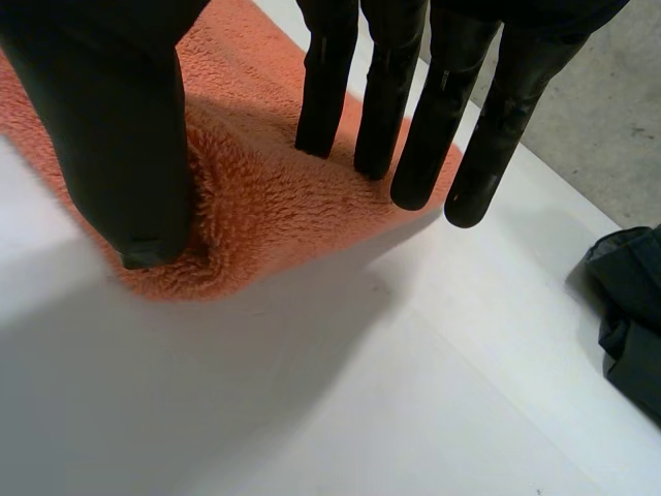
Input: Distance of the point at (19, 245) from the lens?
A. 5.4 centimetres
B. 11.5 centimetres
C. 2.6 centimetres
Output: B
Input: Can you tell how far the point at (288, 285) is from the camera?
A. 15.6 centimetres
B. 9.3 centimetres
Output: A
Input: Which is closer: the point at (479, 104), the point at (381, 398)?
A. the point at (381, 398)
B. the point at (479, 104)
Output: A
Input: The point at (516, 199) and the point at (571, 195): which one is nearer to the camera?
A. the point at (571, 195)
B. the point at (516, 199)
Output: B
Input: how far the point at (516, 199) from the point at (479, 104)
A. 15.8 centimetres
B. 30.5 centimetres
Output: B
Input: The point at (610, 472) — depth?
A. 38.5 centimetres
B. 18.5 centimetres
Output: B
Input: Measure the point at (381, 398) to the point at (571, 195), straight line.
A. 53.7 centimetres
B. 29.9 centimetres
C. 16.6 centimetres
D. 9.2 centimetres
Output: A
